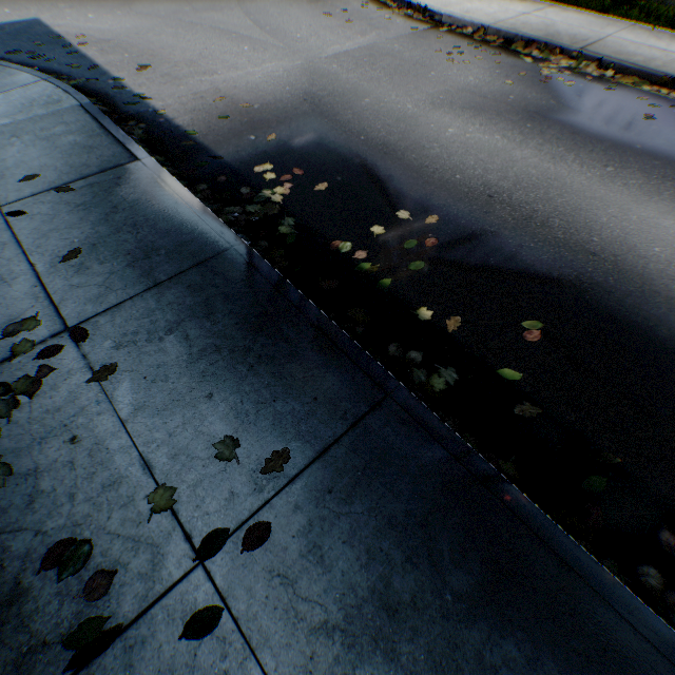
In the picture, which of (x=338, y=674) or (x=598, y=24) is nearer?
(x=338, y=674)

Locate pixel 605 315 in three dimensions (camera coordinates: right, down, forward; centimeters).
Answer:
(230, -18, 289)

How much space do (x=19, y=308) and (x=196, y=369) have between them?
4.92 feet

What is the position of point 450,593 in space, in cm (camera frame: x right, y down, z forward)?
(54, 122, 161)

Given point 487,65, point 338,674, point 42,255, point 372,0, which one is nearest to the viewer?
point 338,674

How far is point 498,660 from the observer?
1.48 metres

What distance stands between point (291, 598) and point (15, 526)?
4.76ft

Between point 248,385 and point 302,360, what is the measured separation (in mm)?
391

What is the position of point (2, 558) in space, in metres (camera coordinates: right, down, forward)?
(-1.62, 1.07, 1.64)

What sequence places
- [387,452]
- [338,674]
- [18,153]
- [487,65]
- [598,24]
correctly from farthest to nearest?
1. [598,24]
2. [487,65]
3. [18,153]
4. [387,452]
5. [338,674]

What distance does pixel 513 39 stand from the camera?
684 centimetres

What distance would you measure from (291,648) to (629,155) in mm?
6314

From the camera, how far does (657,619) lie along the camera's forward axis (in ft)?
5.17

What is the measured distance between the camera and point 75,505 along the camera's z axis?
1.78m

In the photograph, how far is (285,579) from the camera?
5.32 feet

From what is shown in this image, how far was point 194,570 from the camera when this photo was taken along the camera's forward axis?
1634 millimetres

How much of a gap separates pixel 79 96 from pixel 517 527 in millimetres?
6744

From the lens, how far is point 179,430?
2.02 metres

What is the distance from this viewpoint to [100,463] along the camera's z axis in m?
1.90

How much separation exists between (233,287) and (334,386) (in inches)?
46.4

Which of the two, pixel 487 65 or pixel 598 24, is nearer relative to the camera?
pixel 487 65

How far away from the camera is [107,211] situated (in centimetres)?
318

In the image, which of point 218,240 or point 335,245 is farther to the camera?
point 335,245
